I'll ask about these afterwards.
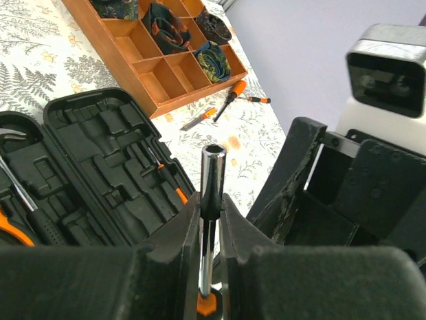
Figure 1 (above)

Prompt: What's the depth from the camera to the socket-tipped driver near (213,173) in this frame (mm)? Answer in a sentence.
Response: The socket-tipped driver near (213,173) lies at roughly 111 millimetres from the camera.

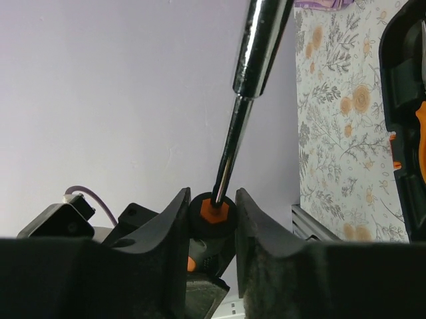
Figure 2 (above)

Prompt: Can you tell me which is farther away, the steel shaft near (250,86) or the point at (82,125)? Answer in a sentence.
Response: Of the pair the steel shaft near (250,86) and the point at (82,125), the one farther out is the point at (82,125).

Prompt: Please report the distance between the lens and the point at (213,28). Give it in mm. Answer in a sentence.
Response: Relative to the camera, the point at (213,28) sits at a depth of 617 millimetres.

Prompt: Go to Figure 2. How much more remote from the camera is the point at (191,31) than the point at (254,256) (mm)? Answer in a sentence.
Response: The point at (191,31) is more remote from the camera than the point at (254,256) by 545 millimetres.

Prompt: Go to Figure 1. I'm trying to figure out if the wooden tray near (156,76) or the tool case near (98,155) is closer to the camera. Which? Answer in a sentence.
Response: Of the tool case near (98,155) and the wooden tray near (156,76), the one nearer the lens is the tool case.

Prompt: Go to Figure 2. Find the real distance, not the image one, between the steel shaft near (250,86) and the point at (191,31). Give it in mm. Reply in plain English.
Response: Straight-line distance, the steel shaft near (250,86) to the point at (191,31): 626 millimetres.

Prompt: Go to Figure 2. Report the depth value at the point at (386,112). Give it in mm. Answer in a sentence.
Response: The distance between the camera and the point at (386,112) comes out to 262 millimetres.

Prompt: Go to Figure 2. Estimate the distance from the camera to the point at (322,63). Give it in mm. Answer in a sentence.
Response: The range from the camera to the point at (322,63) is 460 millimetres.

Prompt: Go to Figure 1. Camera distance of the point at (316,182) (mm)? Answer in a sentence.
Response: From where the picture was taken, the point at (316,182) is about 189 millimetres away.

